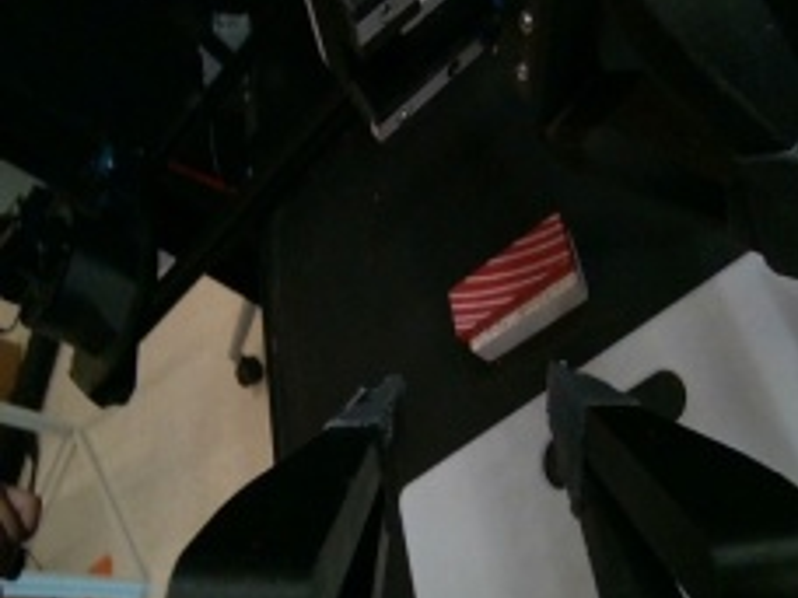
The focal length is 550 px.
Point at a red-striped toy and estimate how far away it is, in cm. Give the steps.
Location: (516, 281)
Opposite edges: (456, 333), (575, 253)
Span in pixels = √((575 − 456)² + (333 − 253)²) = 143 px
Actual span ≈ 7.6 cm
Depth = focal length × actual span / span in pixels = 550 × 7.6 / 143 = 29.2 cm
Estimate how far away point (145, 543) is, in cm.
160.1
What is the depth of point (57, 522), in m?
1.91
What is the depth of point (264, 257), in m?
0.49
